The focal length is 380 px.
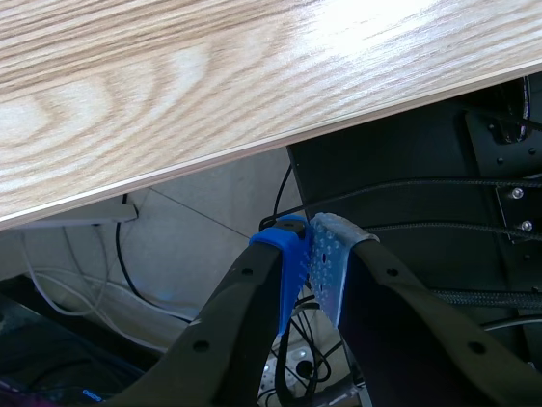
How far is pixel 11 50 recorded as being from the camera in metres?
0.119

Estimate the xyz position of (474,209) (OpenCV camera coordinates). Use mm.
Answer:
(185, 6, 340)

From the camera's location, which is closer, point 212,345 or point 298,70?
point 212,345

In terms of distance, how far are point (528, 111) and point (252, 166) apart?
23.39 inches

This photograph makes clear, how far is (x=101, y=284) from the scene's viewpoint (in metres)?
0.856

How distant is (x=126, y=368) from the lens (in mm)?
782

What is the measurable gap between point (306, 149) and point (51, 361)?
0.755 metres

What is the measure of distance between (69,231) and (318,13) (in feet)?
2.902

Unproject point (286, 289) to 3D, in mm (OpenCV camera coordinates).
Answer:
(5, 25, 108)

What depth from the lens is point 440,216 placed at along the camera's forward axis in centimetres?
34.2

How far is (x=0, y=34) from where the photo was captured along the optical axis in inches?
4.69

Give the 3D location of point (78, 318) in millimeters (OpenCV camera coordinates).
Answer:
(-417, 250, 817)

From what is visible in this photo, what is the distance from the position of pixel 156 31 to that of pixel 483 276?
0.337 metres

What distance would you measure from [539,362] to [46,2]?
428 millimetres

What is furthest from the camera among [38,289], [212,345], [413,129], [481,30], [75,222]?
[38,289]

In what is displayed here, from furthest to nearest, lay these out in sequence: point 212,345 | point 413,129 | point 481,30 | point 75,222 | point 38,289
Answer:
point 38,289
point 75,222
point 413,129
point 481,30
point 212,345

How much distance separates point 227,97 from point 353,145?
24.5 cm

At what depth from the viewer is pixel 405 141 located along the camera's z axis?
0.345m

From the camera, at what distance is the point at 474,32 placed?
117 millimetres

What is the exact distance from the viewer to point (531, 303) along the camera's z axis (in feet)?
0.973

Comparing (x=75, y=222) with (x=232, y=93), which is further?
(x=75, y=222)

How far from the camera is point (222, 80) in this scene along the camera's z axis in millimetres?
118

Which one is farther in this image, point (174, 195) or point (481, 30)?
point (174, 195)
